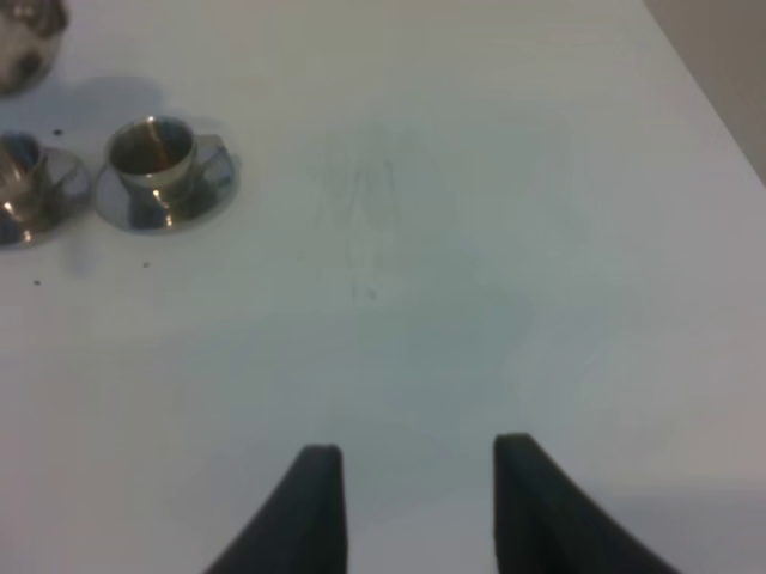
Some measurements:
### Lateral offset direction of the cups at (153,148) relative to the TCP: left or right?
Left.

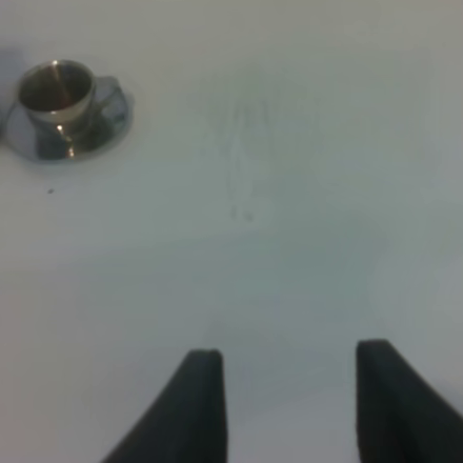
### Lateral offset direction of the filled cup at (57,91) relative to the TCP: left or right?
Left.

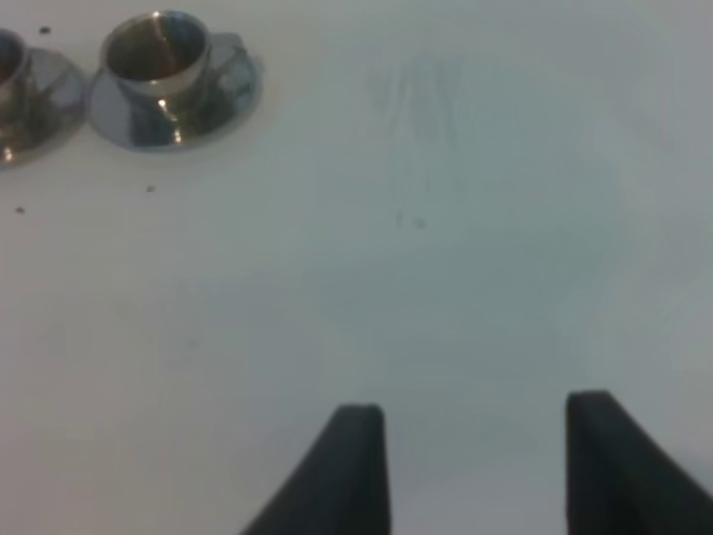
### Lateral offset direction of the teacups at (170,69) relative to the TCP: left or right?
Left.

